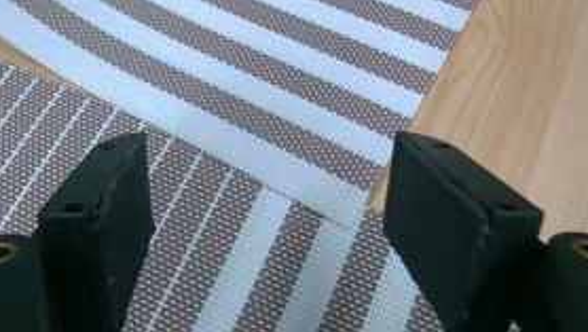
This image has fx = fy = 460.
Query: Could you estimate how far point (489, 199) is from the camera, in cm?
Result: 8.1 centimeters, roughly.
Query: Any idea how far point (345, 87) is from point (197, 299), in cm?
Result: Looks like 9.4 centimeters.
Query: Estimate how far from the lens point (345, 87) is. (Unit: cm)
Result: Point (345, 87) sits about 17.7 centimeters away.
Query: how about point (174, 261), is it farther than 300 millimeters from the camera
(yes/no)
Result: no
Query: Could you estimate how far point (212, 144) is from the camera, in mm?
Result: Around 163 millimeters.
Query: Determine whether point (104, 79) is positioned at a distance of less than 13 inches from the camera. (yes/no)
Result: yes
